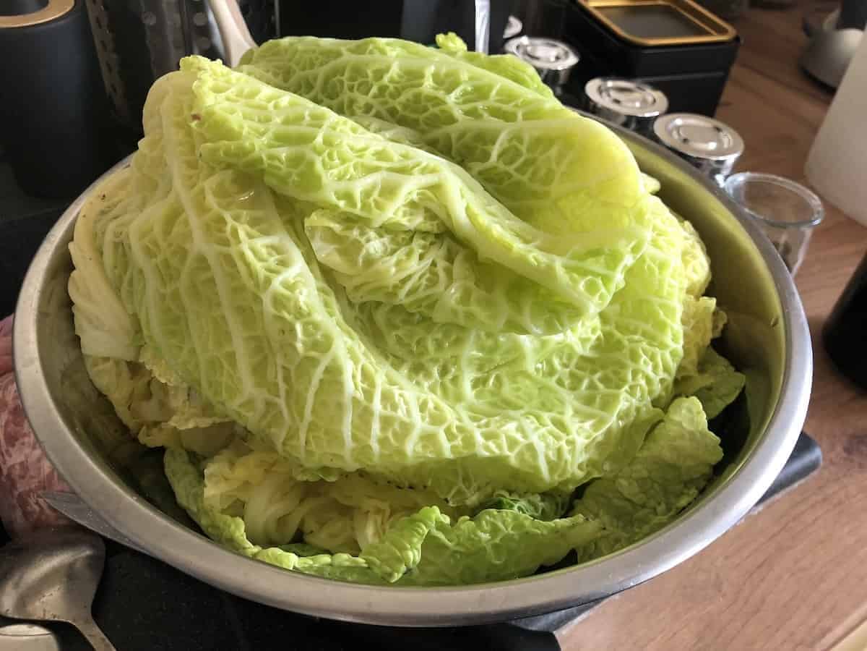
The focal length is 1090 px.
<question>what length is the metal jar lid located at (x=701, y=142)
In millimetres, please.</question>
<answer>49</answer>
<question>So how far away from us is the boiled cabbage leaf located at (x=652, y=481) in this picture (millimetres)?</question>
<answer>391</answer>
<question>Which one is more in the foreground, the small glass cup or the crinkled cabbage leaf located at (x=397, y=316)?</question>
<answer>crinkled cabbage leaf</answer>
